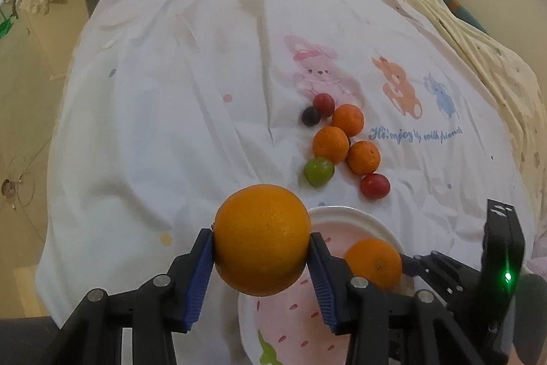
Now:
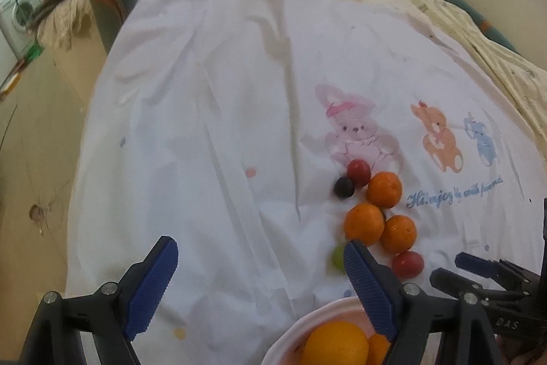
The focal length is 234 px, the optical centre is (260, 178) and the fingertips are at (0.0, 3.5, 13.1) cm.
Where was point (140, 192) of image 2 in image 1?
[127, 111]
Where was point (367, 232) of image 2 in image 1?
[334, 148]
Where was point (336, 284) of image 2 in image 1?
[310, 195]
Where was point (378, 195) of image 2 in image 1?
[342, 122]
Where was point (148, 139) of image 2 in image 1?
[134, 70]
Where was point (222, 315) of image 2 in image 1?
[205, 221]
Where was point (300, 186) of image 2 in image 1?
[272, 111]
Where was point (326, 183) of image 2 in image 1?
[295, 111]
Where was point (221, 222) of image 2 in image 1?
[201, 136]
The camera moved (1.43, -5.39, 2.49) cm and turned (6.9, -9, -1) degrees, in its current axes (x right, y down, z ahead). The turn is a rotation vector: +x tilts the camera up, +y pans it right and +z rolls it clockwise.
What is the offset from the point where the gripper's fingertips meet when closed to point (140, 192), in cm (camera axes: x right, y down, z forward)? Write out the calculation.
Match in image 1: (127, 111)
Lens distortion: too large to triangulate
Depth by eye ≈ 18.8 cm
Right of the camera ≈ -10.6 cm
Down from the camera ≈ 1.3 cm
Offset = (right, down, depth) - fingertips = (-10.6, 1.3, 18.8) - (0.0, 3.5, 13.1) = (-10.6, -2.2, 5.7) cm
Between the fingers? no
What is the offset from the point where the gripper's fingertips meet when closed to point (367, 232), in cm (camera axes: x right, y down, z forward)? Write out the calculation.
Match in image 1: (334, 148)
Lens distortion: too large to triangulate
Depth by eye ≈ 20.8 cm
Right of the camera ≈ 10.5 cm
Down from the camera ≈ 5.3 cm
Offset = (right, down, depth) - fingertips = (10.5, 5.3, 20.8) - (0.0, 3.5, 13.1) = (10.5, 1.8, 7.7) cm
Between the fingers? no
